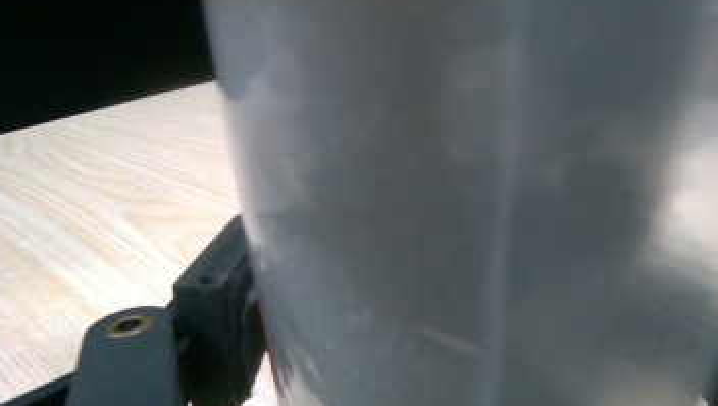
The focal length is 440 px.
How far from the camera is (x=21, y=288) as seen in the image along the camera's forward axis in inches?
8.91

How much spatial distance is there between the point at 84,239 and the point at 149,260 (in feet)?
0.173

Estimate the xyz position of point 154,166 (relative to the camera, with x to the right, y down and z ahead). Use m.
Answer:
(-0.158, -0.028, 0.350)

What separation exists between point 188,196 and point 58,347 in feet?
0.434

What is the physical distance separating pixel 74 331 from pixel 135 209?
0.110 metres

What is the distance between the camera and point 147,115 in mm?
464

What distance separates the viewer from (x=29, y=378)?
175 mm

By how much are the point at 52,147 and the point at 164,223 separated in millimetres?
196

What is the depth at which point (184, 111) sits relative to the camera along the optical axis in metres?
0.470

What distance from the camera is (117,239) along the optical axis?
261 millimetres

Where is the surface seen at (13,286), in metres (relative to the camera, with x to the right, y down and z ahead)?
(-0.173, 0.042, 0.229)

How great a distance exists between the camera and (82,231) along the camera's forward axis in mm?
270

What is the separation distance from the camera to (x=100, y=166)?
35.4 centimetres

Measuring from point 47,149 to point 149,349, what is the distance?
0.406 metres

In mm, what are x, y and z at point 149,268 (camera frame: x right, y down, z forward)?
(-109, 34, 235)

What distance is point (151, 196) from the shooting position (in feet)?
1.004

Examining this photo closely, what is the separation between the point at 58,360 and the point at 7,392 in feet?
0.057

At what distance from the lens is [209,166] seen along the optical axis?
0.345 meters
